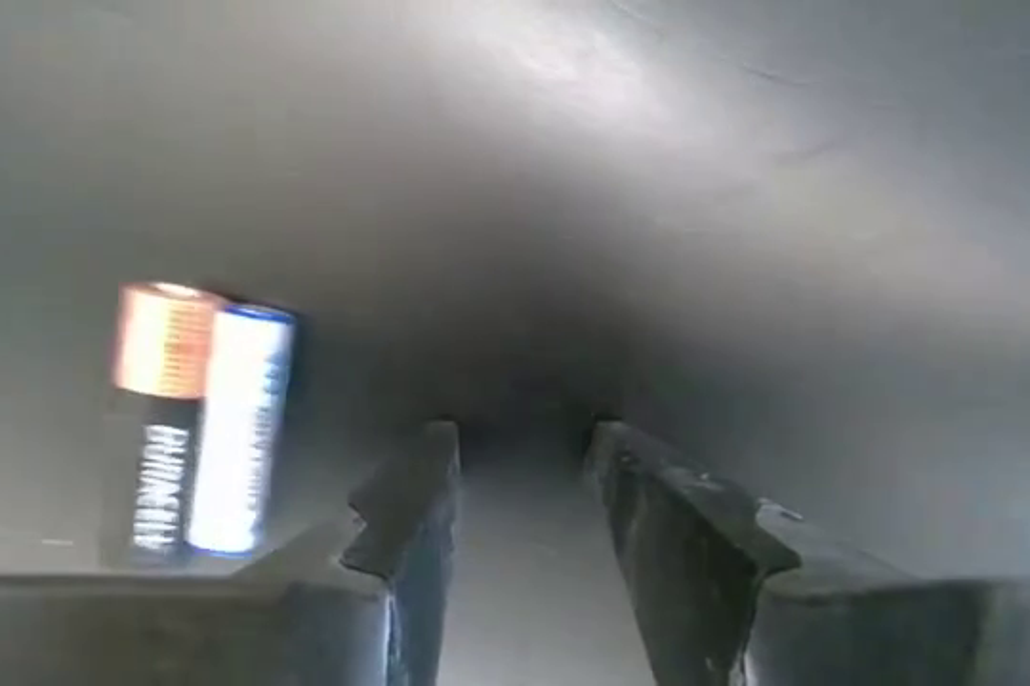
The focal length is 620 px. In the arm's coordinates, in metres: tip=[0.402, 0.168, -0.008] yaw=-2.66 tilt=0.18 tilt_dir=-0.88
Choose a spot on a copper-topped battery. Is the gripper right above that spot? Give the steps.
Copper-topped battery: at (170, 311)
Where the gripper would land: (530, 452)
Error right in the picture ≈ -0.051 m
Error up in the picture ≈ 0.027 m
Picture right, in the arm's axes = (cos(yaw), sin(yaw)) = (cos(-2.66), sin(-2.66)) = (-0.886, -0.463)
Picture up, in the arm's axes = (-sin(yaw), cos(yaw)) = (0.463, -0.886)
Move = error right · picture right + error up · picture up = -0.051 · (-0.886, -0.463) + 0.027 · (0.463, -0.886) = (0.058, 0.000) m
Goal = tip + move = (0.402, 0.168) + (0.058, 0.000) = (0.460, 0.168) m
Distance to move = √(0.058² + 0.000²) = 0.058 m
Lined up (within 0.02 m)? 0.058 ≥ 0.02, so no
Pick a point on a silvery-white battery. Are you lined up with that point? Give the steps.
Silvery-white battery: at (254, 330)
Where the gripper would land: (530, 452)
Error right in the picture ≈ -0.039 m
Error up in the picture ≈ 0.025 m
Picture right, in the arm's axes = (cos(yaw), sin(yaw)) = (cos(-2.66), sin(-2.66)) = (-0.886, -0.463)
Picture up, in the arm's axes = (-sin(yaw), cos(yaw)) = (0.463, -0.886)
Move = error right · picture right + error up · picture up = -0.039 · (-0.886, -0.463) + 0.025 · (0.463, -0.886) = (0.046, -0.004) m
Goal = tip + move = (0.402, 0.168) + (0.046, -0.004) = (0.448, 0.164) m
Distance to move = √(0.046² + (-0.004)²) = 0.046 m
Lined up (within 0.02 m)? 0.046 ≥ 0.02, so no
